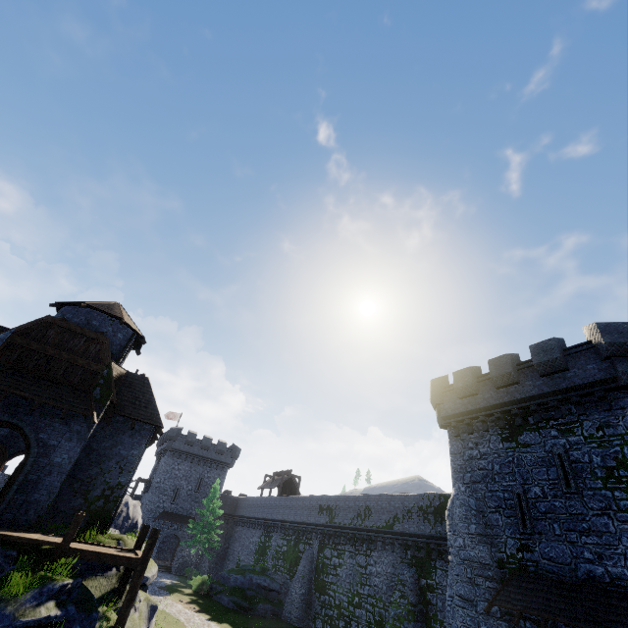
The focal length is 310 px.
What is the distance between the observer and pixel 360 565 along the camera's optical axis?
2603 cm

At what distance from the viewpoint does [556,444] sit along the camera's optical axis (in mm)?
15461

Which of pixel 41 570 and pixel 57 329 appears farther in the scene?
pixel 57 329

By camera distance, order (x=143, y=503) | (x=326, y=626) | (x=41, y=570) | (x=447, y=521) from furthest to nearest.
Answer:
(x=143, y=503) → (x=326, y=626) → (x=447, y=521) → (x=41, y=570)

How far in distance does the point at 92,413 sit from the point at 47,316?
19.8ft

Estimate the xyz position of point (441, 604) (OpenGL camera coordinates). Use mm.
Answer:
(7942, -18184, -19625)

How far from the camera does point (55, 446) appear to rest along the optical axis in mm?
14781

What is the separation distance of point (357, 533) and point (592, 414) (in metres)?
21.1

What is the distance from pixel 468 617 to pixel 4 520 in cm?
2087

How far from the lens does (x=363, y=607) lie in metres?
24.1

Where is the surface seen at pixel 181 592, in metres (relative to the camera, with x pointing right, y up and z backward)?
(-13.04, -27.28, -30.80)

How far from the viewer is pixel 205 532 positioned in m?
38.0

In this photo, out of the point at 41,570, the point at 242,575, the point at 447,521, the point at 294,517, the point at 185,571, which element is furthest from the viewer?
the point at 185,571

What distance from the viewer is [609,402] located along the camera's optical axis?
47.4 ft

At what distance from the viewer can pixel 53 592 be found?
10.1 m

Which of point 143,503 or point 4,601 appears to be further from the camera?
point 143,503

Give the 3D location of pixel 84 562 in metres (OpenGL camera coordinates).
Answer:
(-10.07, -10.94, -13.80)

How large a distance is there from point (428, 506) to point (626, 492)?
1273cm

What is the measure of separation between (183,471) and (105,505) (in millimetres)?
34158

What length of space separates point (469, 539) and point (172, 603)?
25.6m

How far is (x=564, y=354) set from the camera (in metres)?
16.5

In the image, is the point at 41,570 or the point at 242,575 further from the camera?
the point at 242,575

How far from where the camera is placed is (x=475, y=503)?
17453 mm
